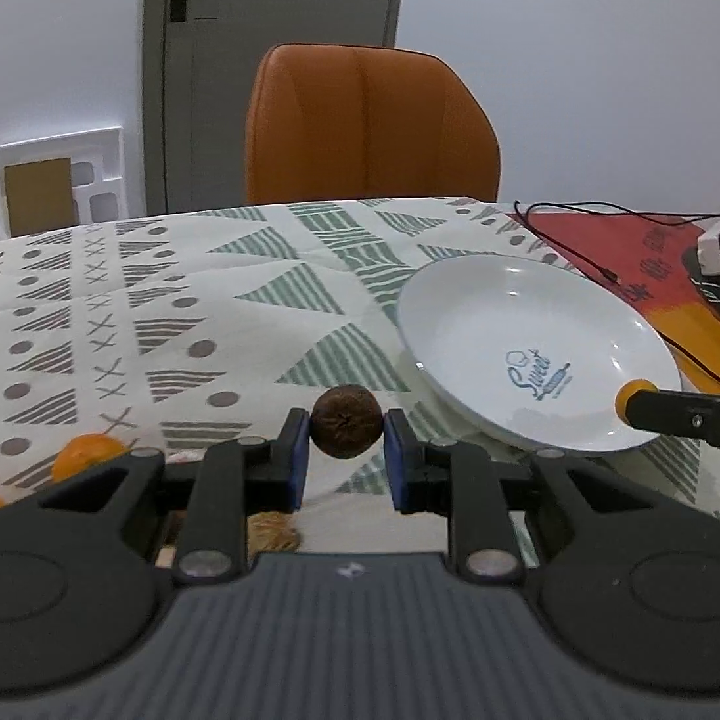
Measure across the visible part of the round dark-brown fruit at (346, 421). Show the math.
Actual size ≈ 2.2 cm
Opposite edges: (346, 385), (346, 458)
Size in the image = 458 − 385 = 73 px
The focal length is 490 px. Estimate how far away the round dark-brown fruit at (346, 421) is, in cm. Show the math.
Depth = focal length × actual size / size in the image = 490 × 2.2 / 73 = 14.8 cm
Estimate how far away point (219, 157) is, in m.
1.595
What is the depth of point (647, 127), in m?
0.792
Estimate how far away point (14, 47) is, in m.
1.093
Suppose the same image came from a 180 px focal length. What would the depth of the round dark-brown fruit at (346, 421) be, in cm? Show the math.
Depth = focal length × actual size / size in the image = 180 × 2.2 / 73 = 5.4 cm
